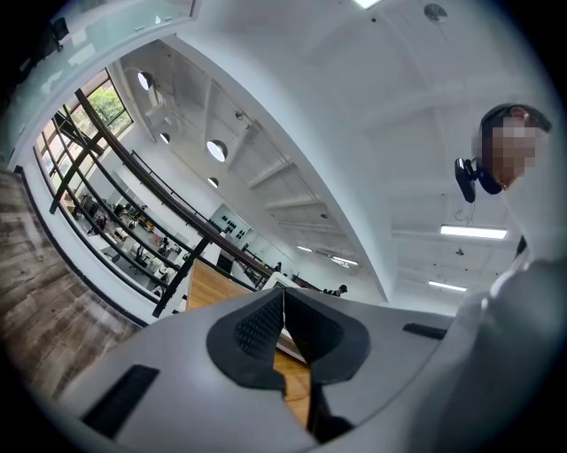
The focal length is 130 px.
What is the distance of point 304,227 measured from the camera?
5780 mm

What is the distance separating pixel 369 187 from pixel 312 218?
119.32 inches

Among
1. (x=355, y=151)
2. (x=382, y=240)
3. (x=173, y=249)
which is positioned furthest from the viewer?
(x=173, y=249)

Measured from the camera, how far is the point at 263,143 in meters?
3.526

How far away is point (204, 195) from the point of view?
550.2cm

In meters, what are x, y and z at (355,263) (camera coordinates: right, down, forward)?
(2.736, 1.476, 4.556)

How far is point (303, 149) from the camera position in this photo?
1.292 metres

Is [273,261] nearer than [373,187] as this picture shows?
No

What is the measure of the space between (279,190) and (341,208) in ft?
12.625

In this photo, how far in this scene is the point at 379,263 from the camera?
2606 mm

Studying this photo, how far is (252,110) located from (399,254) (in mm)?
5192

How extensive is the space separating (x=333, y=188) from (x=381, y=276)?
9.176 feet

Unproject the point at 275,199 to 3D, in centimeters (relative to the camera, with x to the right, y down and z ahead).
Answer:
(-33.3, -110.0, 595.2)

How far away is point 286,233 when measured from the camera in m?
6.919

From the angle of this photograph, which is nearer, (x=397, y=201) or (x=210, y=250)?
(x=397, y=201)

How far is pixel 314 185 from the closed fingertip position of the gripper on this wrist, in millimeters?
1612

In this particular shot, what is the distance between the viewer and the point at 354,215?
1.862 metres

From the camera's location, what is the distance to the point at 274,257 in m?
6.782

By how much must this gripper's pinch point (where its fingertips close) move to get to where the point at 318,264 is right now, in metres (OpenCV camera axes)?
(1.771, 1.942, 6.257)

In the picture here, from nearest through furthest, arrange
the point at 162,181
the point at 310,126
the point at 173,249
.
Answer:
the point at 310,126 → the point at 162,181 → the point at 173,249

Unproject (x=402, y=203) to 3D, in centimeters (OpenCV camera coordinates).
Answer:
(265.9, -46.3, 237.3)

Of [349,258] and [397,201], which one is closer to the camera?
[397,201]

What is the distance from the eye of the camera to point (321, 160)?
145.2 centimetres

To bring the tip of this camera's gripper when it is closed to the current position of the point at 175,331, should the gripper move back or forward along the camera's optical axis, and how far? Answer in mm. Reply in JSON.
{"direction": "back", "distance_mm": 62}

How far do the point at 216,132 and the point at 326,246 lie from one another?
633.2 cm

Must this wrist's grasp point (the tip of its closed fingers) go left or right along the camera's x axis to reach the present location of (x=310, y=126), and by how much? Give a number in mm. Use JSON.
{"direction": "right", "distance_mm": 326}

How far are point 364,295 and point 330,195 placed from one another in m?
5.022
